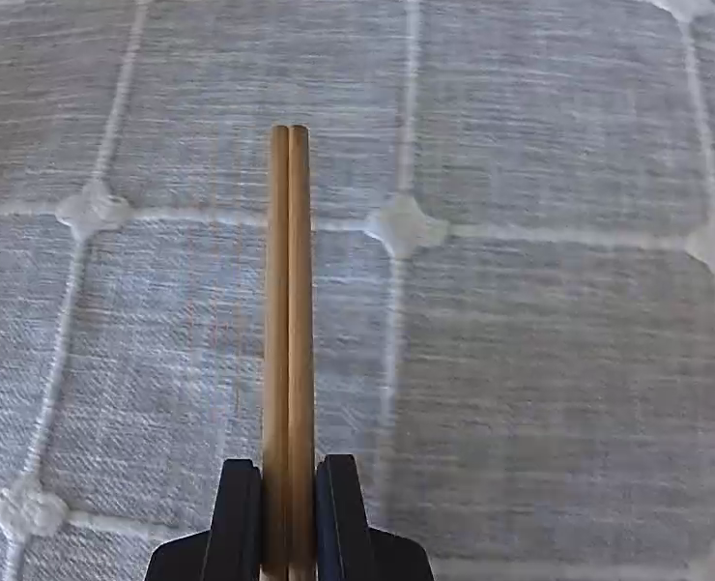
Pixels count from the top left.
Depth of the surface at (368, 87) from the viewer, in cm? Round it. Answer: Roughly 16 centimetres.
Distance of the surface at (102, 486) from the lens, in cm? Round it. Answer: Approximately 13 centimetres.
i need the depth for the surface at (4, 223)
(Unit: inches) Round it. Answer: 6 inches, roughly.
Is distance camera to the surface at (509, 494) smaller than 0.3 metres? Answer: yep
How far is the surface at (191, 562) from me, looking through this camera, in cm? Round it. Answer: The camera is 9 centimetres from the surface at (191, 562).
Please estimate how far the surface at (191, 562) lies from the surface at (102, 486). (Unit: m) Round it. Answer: approx 0.05 metres
